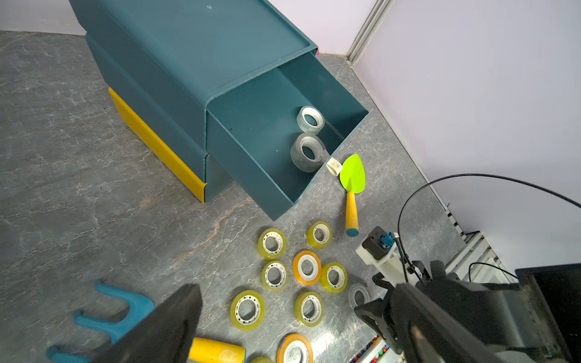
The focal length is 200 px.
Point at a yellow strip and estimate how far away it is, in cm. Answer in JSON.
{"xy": [130, 117], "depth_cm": 31.2}
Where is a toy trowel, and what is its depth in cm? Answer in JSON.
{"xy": [352, 175], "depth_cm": 50.3}
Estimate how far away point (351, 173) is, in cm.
50.5
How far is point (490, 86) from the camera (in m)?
0.525
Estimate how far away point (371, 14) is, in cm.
71.3
